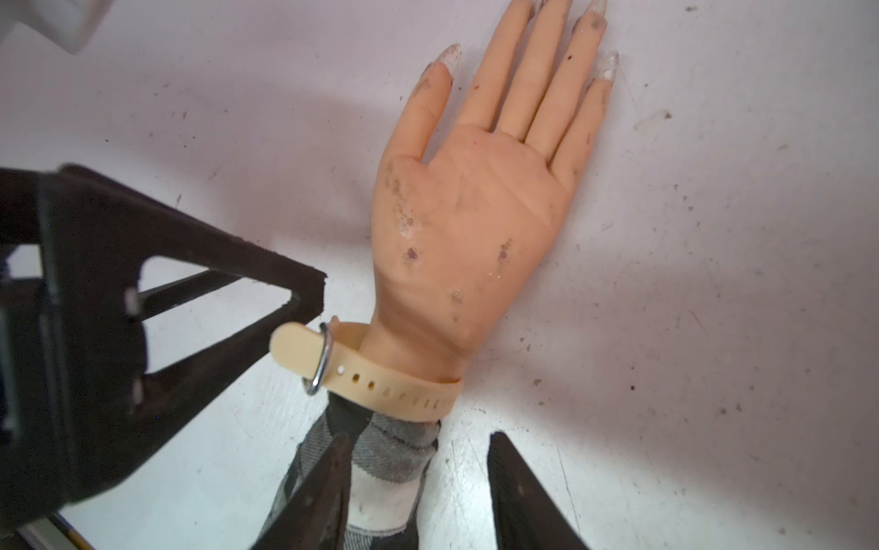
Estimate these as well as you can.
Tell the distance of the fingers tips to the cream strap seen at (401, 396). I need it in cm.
2.5 cm
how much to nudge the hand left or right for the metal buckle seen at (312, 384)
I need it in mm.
41 mm left
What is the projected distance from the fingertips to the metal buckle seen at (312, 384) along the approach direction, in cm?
1.7 cm
